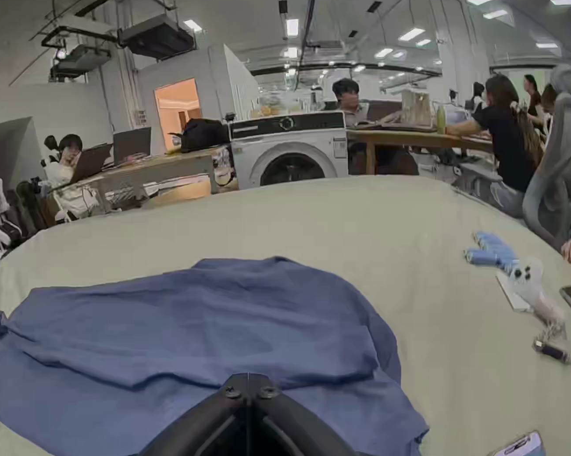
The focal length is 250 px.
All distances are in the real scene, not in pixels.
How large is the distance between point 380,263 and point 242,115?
21.756 feet

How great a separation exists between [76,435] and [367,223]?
0.607 m

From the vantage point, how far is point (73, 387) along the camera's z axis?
17.1 cm

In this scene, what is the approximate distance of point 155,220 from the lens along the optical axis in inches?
29.53

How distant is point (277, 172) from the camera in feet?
4.309

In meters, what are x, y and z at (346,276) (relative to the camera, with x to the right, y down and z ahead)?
(0.093, 0.069, 0.363)

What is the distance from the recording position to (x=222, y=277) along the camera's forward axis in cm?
32.6

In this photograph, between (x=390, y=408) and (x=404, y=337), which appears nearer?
(x=390, y=408)

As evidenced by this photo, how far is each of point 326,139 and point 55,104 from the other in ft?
18.636

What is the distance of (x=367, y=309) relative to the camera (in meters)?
0.257

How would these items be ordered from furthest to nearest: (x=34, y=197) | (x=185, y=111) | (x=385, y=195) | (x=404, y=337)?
(x=185, y=111) → (x=34, y=197) → (x=385, y=195) → (x=404, y=337)

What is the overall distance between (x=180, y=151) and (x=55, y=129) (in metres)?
4.775

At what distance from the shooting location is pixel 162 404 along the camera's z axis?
17.1 centimetres

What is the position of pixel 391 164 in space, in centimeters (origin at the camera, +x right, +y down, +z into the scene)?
(76.7, -46.7, 169.0)

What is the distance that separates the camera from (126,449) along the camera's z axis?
12.2 centimetres

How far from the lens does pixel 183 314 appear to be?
11.25 inches

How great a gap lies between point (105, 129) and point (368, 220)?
21.460ft

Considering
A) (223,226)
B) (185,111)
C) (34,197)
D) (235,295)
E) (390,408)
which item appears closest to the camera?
(390,408)

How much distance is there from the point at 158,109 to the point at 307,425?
274.10 inches

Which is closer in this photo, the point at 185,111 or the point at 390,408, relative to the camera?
the point at 390,408

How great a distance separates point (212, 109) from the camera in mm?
5536

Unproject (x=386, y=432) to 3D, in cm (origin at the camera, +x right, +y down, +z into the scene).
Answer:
(8.6, 15.0, 13.8)

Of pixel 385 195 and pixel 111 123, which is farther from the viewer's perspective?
pixel 111 123
